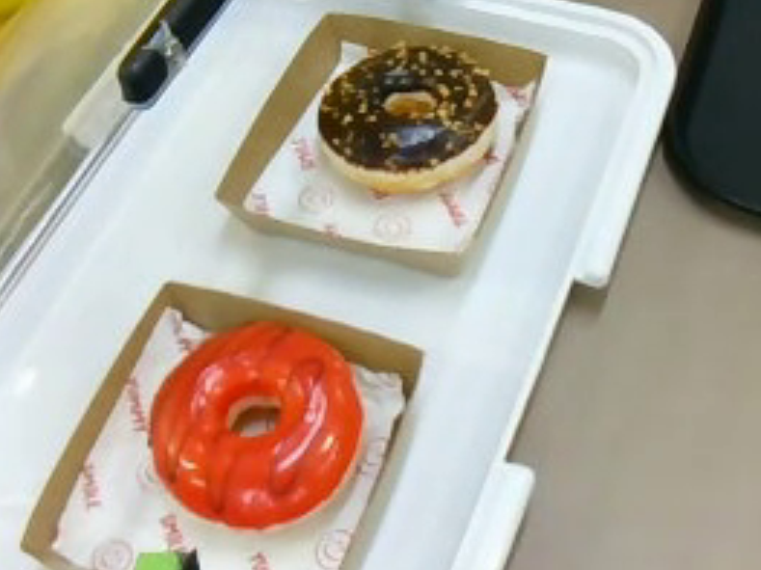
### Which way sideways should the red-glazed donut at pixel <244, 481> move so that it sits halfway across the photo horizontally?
Right

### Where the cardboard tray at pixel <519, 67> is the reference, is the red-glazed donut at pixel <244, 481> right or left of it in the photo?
Left

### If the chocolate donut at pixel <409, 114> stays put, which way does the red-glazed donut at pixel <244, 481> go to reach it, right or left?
Right

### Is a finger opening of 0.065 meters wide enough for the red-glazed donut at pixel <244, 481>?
No

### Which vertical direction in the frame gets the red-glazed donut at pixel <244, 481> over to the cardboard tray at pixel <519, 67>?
Up

